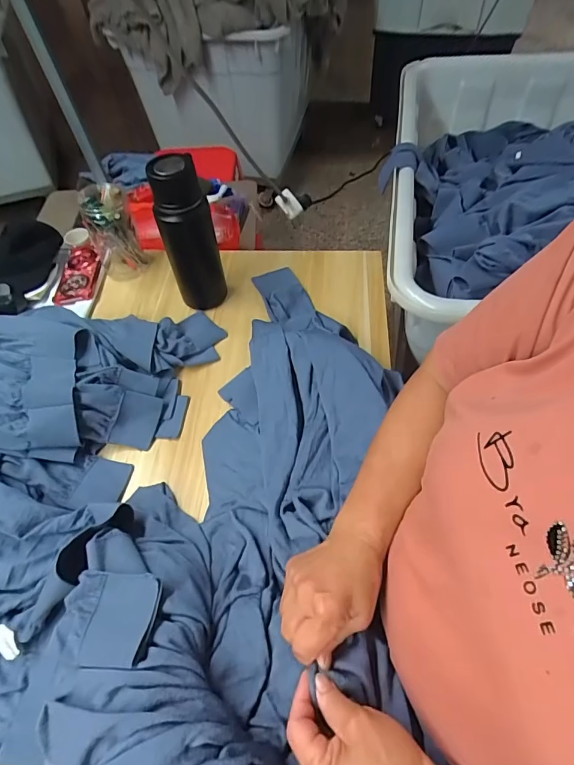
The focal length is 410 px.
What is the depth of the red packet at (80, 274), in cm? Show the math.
Edges: (88, 243), (67, 306)
Real size ≈ 12.5 cm
Size in pixels = √((88 − 67)² + (306 − 243)²) = 66 px
Distance from the camera = focal length × real size ÷ size in pixels = 410 × 12.5 ÷ 66 = 77.7 cm
